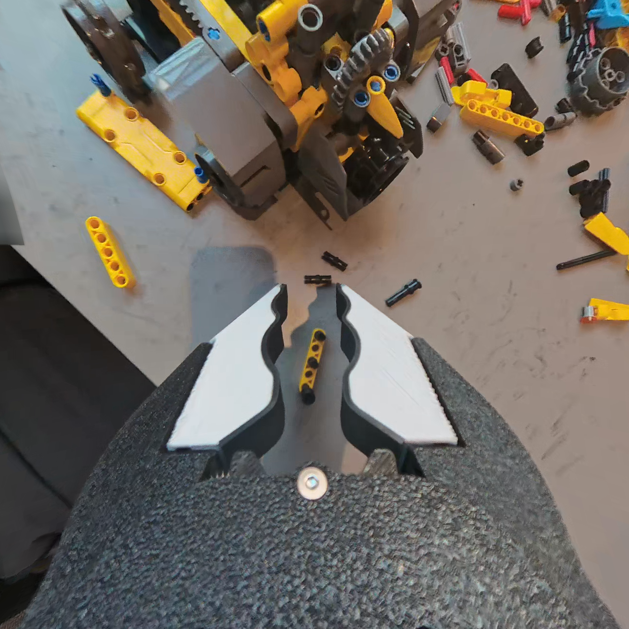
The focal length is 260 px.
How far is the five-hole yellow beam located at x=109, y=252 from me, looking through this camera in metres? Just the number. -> 0.145
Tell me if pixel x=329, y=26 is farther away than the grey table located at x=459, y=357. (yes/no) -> No.
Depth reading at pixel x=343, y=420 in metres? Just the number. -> 0.080
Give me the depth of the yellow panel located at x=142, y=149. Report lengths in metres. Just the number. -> 0.142
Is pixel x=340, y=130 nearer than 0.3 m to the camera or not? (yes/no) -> Yes.
